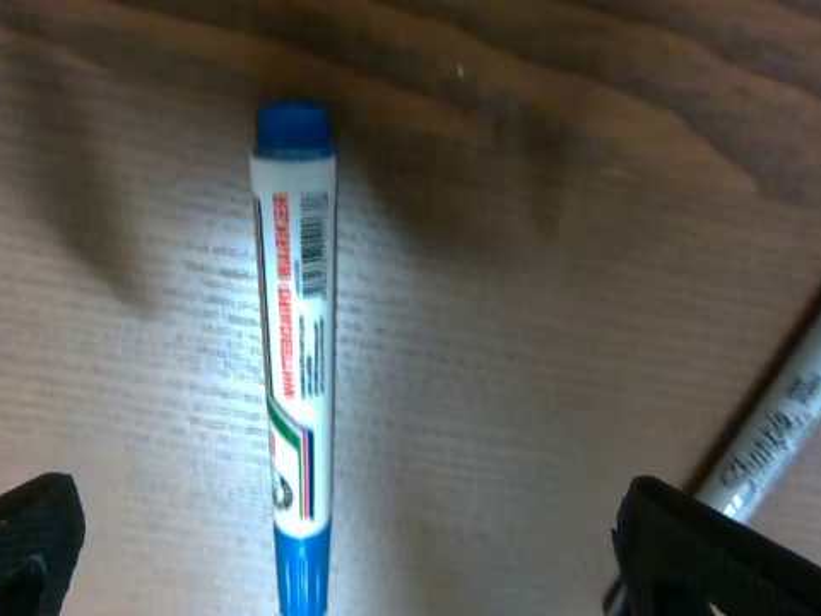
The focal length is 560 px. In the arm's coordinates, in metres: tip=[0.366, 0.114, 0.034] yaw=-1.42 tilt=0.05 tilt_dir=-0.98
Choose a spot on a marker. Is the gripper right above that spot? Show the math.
Marker: at (293, 161)
Where the gripper would land: (334, 400)
Offset right in the image ~ -0.007 m
Offset up in the image ~ 0.054 m
Image right, in the arm's axes = (cos(yaw), sin(yaw)) = (cos(-1.42), sin(-1.42)) = (0.150, -0.989)
Image up, in the arm's axes = (-sin(yaw), cos(yaw)) = (0.989, 0.150)
Move = offset right * image right + offset up * image up = -0.007 * (0.150, -0.989) + 0.054 * (0.989, 0.150) = (0.052, 0.015) m
New position = tip + move = (0.366, 0.114) + (0.052, 0.015) = (0.418, 0.129) m
Length of the move = sqrt(0.052**2 + 0.015**2) = 0.054 m
Lined up (within 0.02 m)? 0.054 >= 0.02, so no
